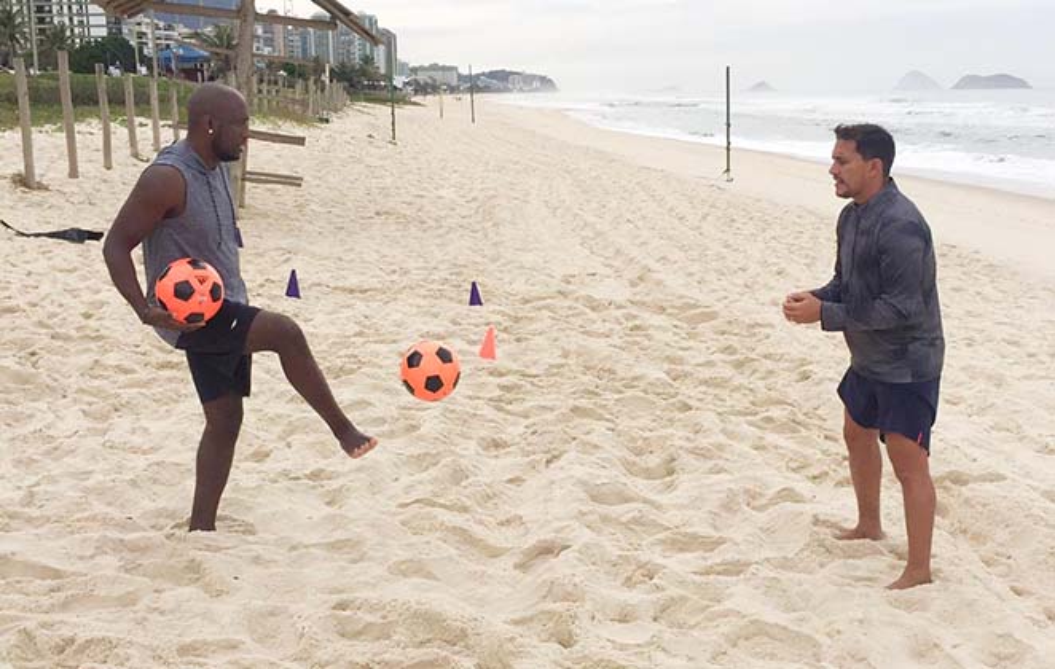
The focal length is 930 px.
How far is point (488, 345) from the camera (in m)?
6.449
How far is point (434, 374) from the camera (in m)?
4.133
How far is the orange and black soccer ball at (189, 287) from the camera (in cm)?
325.4
